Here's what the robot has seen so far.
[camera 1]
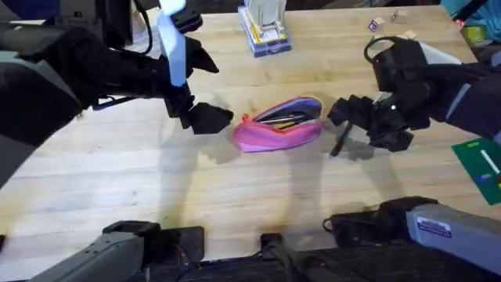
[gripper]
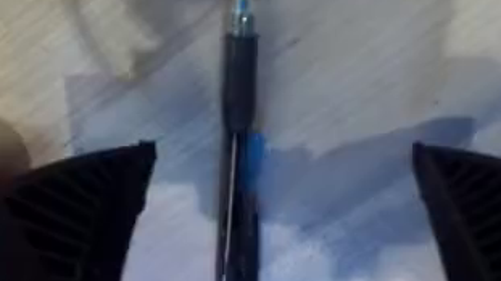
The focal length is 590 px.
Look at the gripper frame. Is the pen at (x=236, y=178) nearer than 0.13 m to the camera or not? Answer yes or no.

no

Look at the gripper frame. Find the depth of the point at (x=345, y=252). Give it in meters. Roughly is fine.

Close to 0.24 m.

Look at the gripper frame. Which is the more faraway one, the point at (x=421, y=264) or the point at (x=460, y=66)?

The point at (x=421, y=264) is further.

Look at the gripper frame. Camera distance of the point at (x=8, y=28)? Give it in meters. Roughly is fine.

0.21 m, roughly.

